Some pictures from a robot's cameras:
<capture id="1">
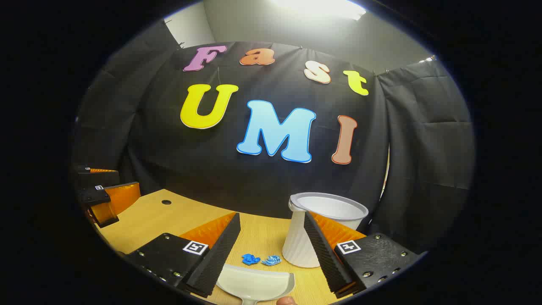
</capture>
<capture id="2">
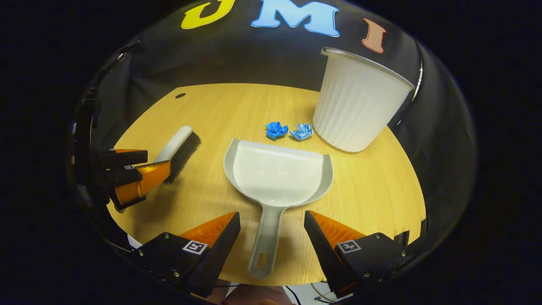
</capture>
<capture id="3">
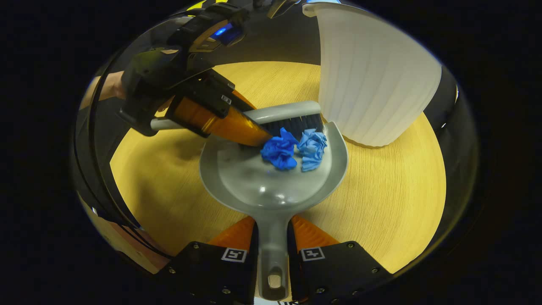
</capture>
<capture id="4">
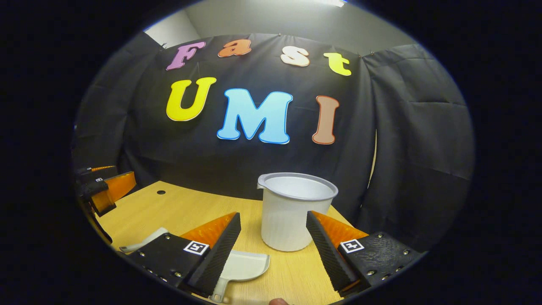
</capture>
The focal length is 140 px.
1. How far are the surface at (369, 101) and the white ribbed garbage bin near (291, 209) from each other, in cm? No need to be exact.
90 centimeters
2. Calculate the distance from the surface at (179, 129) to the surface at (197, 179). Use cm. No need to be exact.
33 centimeters
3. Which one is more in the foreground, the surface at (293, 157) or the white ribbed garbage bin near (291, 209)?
the white ribbed garbage bin near (291, 209)
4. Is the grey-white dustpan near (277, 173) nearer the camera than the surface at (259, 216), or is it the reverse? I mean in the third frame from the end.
the surface at (259, 216)
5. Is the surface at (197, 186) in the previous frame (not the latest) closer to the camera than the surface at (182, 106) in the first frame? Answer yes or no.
yes
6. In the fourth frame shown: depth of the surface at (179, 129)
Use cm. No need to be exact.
63 centimeters
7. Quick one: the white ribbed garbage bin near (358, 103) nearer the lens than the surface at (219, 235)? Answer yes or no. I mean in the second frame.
no
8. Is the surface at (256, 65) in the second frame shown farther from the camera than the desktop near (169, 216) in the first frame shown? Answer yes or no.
yes
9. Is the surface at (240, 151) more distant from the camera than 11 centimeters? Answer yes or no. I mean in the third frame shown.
yes
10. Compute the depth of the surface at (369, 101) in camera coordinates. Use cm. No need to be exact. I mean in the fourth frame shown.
66 centimeters
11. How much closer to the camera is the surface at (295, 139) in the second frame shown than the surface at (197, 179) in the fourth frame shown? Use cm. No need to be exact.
33 centimeters
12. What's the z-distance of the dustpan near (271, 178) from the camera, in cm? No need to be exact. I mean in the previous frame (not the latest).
18 centimeters
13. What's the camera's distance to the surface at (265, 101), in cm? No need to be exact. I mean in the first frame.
62 centimeters
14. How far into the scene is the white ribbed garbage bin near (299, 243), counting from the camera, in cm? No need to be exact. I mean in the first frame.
28 centimeters
